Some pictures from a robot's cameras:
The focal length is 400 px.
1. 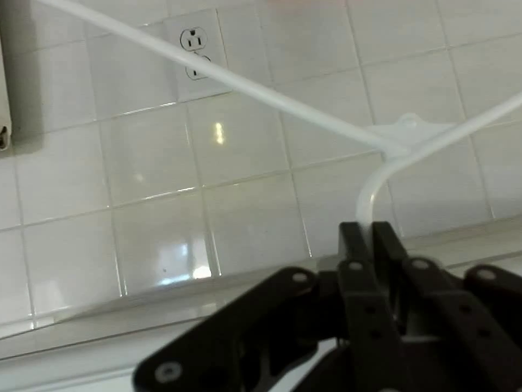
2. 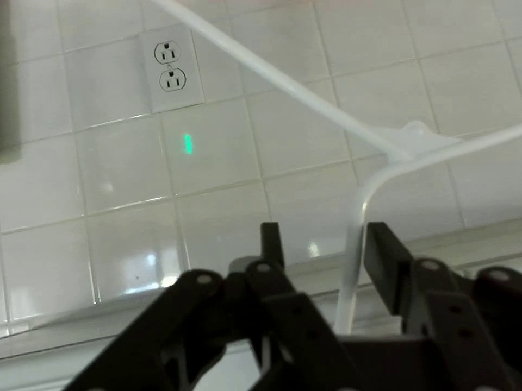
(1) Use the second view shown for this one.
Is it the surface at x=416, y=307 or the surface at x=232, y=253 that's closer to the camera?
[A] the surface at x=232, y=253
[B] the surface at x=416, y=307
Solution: B
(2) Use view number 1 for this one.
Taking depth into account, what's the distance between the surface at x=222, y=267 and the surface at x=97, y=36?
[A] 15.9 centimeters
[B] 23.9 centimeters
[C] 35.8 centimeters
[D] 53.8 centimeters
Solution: C
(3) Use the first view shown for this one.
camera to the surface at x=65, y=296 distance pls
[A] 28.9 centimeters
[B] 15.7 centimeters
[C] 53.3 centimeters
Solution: C
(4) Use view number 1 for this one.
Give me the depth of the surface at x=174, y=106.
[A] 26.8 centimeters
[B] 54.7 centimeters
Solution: B
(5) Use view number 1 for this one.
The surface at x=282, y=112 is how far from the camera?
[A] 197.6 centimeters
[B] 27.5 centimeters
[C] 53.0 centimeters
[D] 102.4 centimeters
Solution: C
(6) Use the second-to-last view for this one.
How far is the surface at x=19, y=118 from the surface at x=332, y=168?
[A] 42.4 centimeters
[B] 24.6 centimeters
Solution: A
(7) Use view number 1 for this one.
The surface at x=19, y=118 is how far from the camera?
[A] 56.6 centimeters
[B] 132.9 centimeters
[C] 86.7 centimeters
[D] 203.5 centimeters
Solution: A
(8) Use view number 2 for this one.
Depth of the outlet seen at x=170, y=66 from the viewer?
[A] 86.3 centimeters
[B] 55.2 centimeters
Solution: B
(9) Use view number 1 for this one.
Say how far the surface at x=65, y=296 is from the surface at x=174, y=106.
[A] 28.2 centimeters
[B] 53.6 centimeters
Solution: A
